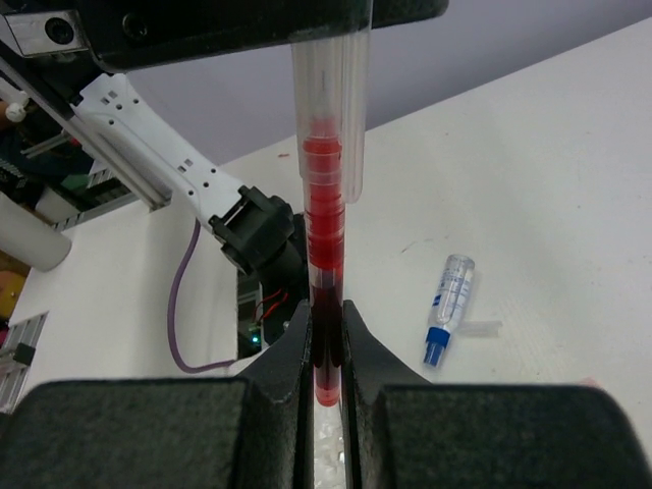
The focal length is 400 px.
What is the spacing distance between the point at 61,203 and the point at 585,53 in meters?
2.432

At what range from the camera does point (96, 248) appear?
76.6 cm

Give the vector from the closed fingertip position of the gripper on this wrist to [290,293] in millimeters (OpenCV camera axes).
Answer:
(-55, 38, 372)

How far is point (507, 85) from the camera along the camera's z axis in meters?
0.620

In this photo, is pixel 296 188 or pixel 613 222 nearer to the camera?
pixel 613 222

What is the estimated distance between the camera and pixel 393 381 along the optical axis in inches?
3.09

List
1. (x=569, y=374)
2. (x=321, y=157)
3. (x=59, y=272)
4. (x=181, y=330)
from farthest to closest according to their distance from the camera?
(x=59, y=272) > (x=181, y=330) > (x=569, y=374) > (x=321, y=157)

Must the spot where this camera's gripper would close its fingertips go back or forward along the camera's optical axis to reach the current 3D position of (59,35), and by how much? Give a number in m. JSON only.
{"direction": "forward", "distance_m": 0.070}

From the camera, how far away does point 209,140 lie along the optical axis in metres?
0.709

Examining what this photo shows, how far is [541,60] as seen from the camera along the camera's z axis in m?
0.671

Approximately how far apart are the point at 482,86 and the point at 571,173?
0.233 m

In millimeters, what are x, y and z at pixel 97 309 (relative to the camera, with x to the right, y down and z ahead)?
(-396, 98, 664)

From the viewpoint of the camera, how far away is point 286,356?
0.307ft

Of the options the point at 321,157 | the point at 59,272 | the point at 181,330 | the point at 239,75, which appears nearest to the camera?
the point at 321,157

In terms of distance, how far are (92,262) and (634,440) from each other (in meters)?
0.860

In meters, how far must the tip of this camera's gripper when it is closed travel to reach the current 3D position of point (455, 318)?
0.308

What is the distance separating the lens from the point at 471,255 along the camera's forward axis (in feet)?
1.571

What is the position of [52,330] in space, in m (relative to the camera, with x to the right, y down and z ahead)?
(-0.481, 0.136, 0.676)

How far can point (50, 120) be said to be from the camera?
1.252m

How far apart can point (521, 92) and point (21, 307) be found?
947 mm

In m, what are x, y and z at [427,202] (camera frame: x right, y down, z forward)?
(0.127, -0.066, 0.547)

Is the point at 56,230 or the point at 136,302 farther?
the point at 56,230

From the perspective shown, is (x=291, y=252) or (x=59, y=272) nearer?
(x=291, y=252)

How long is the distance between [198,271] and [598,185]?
22.00 inches

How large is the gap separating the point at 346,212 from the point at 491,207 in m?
0.199

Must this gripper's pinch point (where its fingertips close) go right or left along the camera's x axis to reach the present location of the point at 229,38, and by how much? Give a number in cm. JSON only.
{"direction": "left", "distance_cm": 2.0}

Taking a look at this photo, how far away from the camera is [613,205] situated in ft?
1.474
